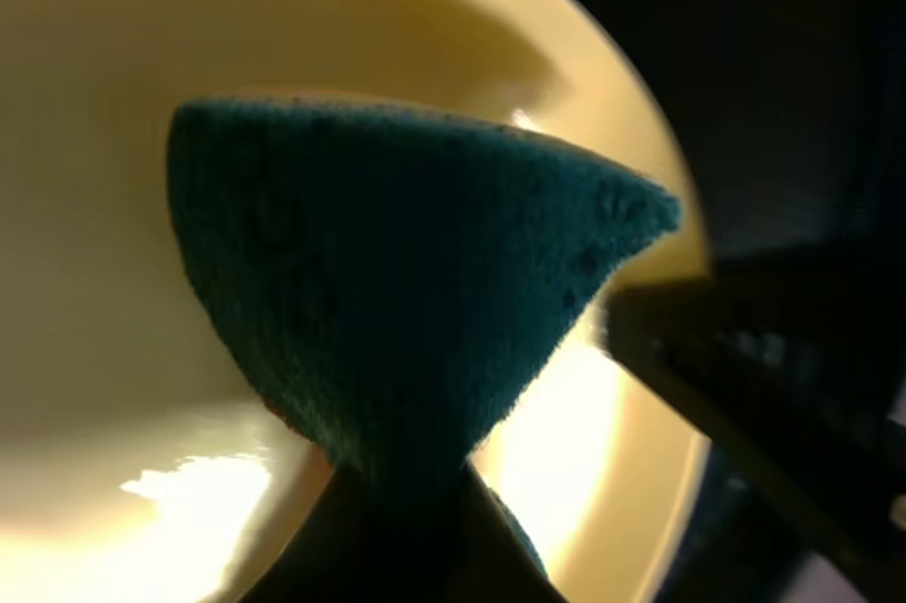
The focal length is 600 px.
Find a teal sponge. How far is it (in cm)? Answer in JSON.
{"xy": [406, 237], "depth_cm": 7.3}
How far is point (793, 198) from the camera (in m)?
0.158
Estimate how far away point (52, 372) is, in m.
0.098
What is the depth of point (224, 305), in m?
0.086
